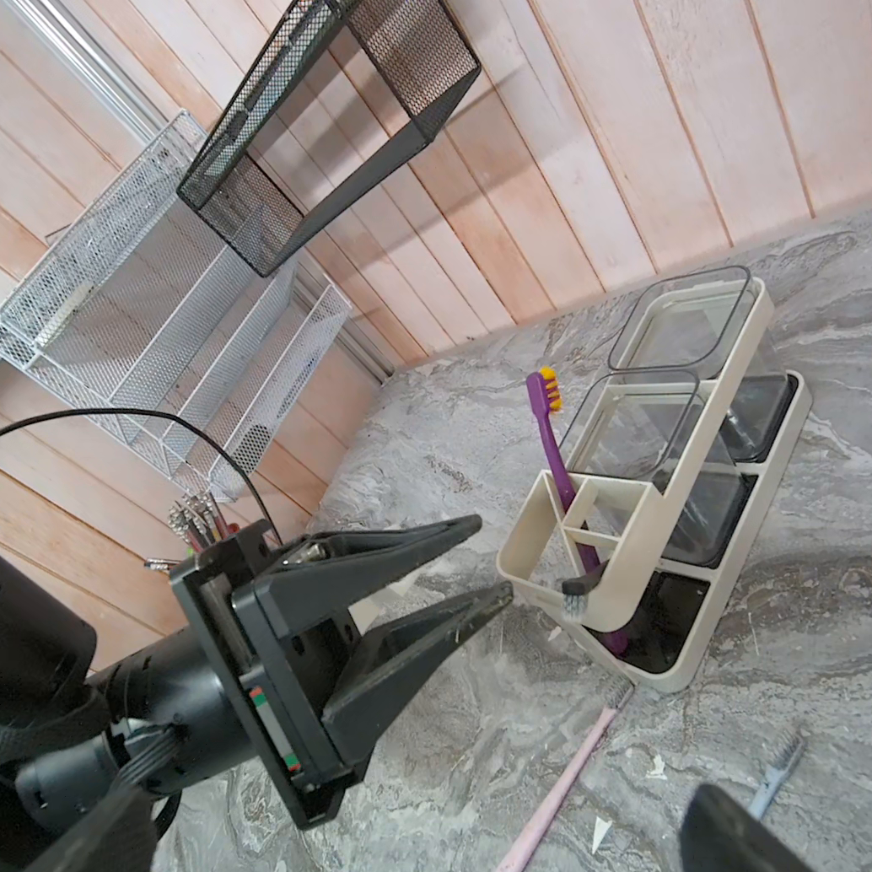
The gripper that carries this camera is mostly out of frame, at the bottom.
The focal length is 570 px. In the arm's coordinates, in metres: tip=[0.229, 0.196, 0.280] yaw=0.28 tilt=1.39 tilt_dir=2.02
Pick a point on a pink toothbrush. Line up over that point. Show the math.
Pink toothbrush: at (538, 823)
Spot straight below the gripper: below the picture
Error right in the picture ≈ -0.132 m
Error up in the picture ≈ 0.112 m
Picture right, in the arm's axes = (cos(yaw), sin(yaw)) = (cos(0.28), sin(0.28)) = (0.961, 0.276)
Picture up, in the arm's axes = (-sin(yaw), cos(yaw)) = (-0.276, 0.961)
Move = error right × picture right + error up × picture up = -0.132 × (0.961, 0.276) + 0.112 × (-0.276, 0.961) = (-0.158, 0.071) m
Target = tip + move = (0.229, 0.196) + (-0.158, 0.071) = (0.071, 0.267) m
Distance to move = √((-0.158)² + 0.071²) = 0.173 m
Lined up to begin with (within 0.02 m)? 0.173 ≥ 0.02, so no
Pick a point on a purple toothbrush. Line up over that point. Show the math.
Purple toothbrush: at (551, 439)
Spot straight below the gripper: below the picture
Error right in the picture ≈ -0.008 m
Error up in the picture ≈ 0.250 m
Picture right, in the arm's axes = (cos(yaw), sin(yaw)) = (cos(0.28), sin(0.28)) = (0.961, 0.276)
Picture up, in the arm's axes = (-sin(yaw), cos(yaw)) = (-0.276, 0.961)
Move = error right × picture right + error up × picture up = -0.008 × (0.961, 0.276) + 0.250 × (-0.276, 0.961) = (-0.077, 0.238) m
Target = tip + move = (0.229, 0.196) + (-0.077, 0.238) = (0.152, 0.434) m
Distance to move = √((-0.077)² + 0.238²) = 0.250 m
Lined up to begin with (within 0.02 m)? 0.250 ≥ 0.02, so no
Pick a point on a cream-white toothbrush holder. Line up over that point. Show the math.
Cream-white toothbrush holder: at (527, 542)
Spot straight below the gripper: below the picture
Error right in the picture ≈ -0.056 m
Error up in the picture ≈ 0.226 m
Picture right, in the arm's axes = (cos(yaw), sin(yaw)) = (cos(0.28), sin(0.28)) = (0.961, 0.276)
Picture up, in the arm's axes = (-sin(yaw), cos(yaw)) = (-0.276, 0.961)
Move = error right × picture right + error up × picture up = -0.056 × (0.961, 0.276) + 0.226 × (-0.276, 0.961) = (-0.116, 0.202) m
Target = tip + move = (0.229, 0.196) + (-0.116, 0.202) = (0.113, 0.398) m
Distance to move = √((-0.116)² + 0.202²) = 0.233 m
Lined up to begin with (within 0.02 m)? 0.233 ≥ 0.02, so no
